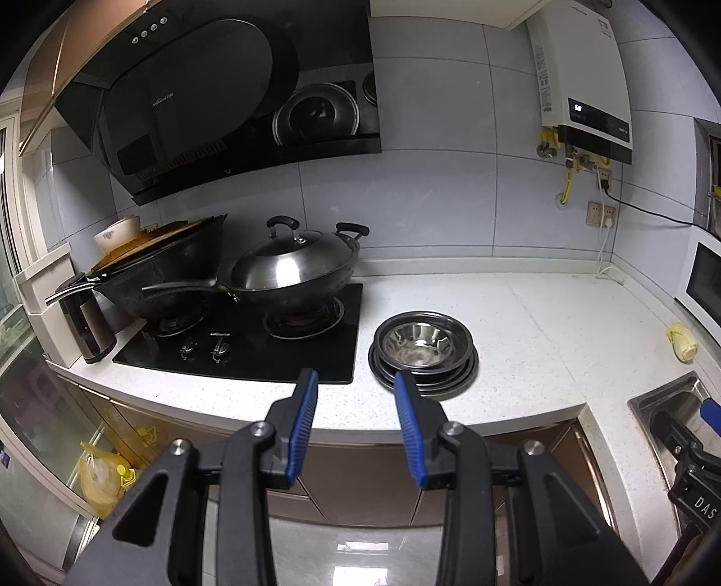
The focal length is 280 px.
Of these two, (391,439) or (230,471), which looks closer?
(230,471)

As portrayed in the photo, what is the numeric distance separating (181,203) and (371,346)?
1009 millimetres

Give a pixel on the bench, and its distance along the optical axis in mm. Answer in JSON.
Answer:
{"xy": [518, 316], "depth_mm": 703}

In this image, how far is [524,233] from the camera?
0.889 meters

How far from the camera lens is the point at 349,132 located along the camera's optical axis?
30.00 inches

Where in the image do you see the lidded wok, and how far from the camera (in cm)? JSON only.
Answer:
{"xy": [293, 271], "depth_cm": 65.1}

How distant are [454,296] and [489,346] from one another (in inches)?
10.28

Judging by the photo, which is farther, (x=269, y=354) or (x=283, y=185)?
(x=283, y=185)

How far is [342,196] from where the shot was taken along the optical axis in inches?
35.90

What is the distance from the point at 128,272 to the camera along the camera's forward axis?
558 millimetres

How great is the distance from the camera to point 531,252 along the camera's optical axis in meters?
0.916

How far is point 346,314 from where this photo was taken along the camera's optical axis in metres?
0.785

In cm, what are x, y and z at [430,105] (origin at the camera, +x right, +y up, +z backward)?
(21.5, 66.0, -72.7)

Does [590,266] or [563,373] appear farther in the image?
[590,266]

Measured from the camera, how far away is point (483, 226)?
0.903 metres

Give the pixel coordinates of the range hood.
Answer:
(162, 102)

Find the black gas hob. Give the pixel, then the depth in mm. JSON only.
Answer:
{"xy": [253, 352], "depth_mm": 659}

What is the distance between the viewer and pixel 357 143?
0.780 metres

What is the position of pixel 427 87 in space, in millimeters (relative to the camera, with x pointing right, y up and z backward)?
(209, 721, -695)

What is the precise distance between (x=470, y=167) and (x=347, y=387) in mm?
789

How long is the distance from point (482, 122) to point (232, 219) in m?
0.985
